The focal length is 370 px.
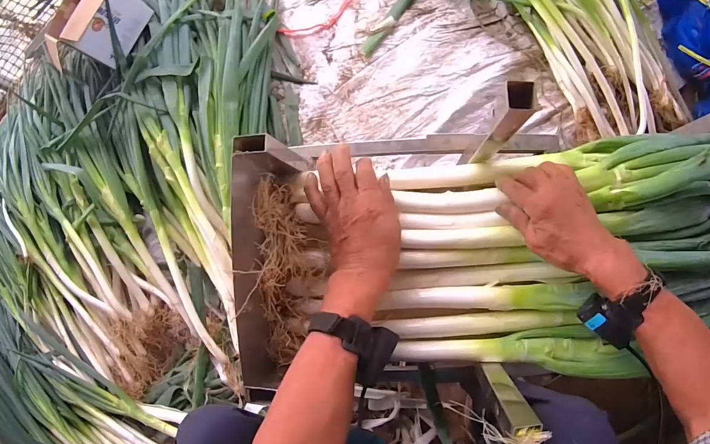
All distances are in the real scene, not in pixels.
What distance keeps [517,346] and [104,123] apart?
0.963m

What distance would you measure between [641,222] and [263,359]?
489mm

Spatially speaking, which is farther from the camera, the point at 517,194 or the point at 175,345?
the point at 175,345

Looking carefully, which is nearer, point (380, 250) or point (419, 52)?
point (380, 250)

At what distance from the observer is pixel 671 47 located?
598 mm

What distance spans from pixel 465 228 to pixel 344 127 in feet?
1.330

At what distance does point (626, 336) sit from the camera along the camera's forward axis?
300mm

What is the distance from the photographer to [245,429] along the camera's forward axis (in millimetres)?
356

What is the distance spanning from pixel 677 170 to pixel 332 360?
1.450ft

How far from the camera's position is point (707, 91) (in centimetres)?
55.0

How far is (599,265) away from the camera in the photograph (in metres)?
0.301

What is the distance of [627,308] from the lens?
0.281 meters

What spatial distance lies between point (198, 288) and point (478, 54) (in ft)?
2.483

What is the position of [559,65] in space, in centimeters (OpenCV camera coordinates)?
(39.8, -31.0, 61.0)

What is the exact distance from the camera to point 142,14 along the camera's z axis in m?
0.704

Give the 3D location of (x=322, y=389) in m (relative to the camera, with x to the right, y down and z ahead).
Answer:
(-0.032, 0.150, 0.311)

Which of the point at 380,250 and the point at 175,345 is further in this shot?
the point at 175,345

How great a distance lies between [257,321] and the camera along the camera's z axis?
415 mm

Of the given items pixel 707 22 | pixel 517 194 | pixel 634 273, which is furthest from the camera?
pixel 707 22

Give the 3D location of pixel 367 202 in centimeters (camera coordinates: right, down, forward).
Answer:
(1.4, -2.2, 41.9)

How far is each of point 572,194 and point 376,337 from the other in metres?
0.266

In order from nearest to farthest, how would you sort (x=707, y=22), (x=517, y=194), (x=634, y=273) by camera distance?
(x=634, y=273)
(x=517, y=194)
(x=707, y=22)

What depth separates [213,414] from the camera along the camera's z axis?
0.377 meters
